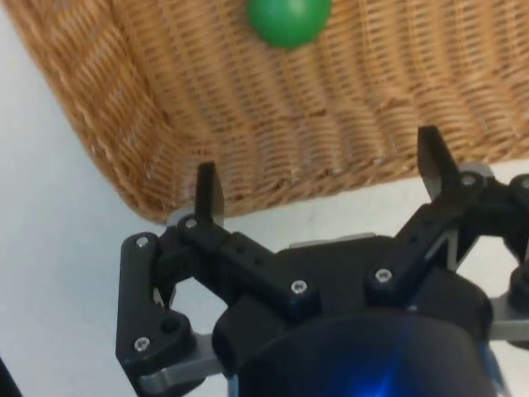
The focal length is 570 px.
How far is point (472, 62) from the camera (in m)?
0.325
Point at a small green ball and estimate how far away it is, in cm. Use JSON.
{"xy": [289, 23], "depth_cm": 29.8}
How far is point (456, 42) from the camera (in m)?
0.319
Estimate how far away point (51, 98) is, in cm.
37.7
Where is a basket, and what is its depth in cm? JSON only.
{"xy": [167, 86], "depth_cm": 34.5}
